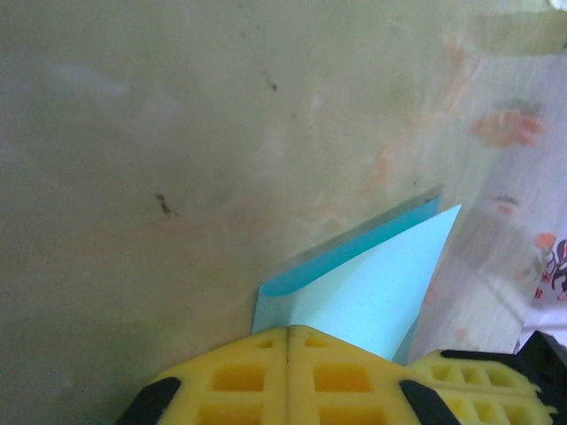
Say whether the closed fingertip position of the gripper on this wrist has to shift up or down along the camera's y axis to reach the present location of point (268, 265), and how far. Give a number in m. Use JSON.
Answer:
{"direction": "up", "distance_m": 0.017}

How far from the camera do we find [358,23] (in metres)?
0.08

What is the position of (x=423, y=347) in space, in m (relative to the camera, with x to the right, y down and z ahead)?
(0.078, 0.075, 0.193)

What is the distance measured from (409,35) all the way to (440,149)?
0.05 metres

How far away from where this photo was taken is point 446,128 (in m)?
0.13

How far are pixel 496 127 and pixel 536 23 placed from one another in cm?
5.1

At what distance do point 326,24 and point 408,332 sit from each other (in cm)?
14.5

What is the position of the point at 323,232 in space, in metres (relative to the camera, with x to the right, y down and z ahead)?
(0.011, 0.005, 0.093)

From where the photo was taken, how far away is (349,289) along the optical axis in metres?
0.11

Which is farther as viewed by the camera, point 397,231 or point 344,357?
point 397,231

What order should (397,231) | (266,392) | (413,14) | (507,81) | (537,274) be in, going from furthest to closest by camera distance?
(537,274), (507,81), (397,231), (413,14), (266,392)

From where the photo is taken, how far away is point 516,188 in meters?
0.24

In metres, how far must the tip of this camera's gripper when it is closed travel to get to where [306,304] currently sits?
0.007

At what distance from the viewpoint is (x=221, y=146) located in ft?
0.21

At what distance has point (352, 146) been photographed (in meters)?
0.09

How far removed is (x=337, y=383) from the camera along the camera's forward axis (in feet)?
0.24

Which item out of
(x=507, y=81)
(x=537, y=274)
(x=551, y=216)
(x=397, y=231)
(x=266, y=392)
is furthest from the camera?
(x=537, y=274)

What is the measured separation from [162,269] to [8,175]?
2.7 cm

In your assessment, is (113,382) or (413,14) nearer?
(113,382)

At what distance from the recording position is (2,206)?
0.04 m

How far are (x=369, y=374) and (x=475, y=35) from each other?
0.395 ft

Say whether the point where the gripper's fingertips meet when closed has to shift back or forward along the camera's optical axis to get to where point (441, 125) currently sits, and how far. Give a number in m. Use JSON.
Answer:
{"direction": "forward", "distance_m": 0.029}

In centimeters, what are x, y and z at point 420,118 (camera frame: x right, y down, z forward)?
(4.4, -3.0, 11.1)

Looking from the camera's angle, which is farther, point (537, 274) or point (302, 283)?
point (537, 274)

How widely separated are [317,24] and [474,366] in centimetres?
16.3

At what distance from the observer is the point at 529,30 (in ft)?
0.52

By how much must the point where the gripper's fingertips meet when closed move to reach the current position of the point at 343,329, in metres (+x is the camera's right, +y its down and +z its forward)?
(0.019, 0.010, 0.022)
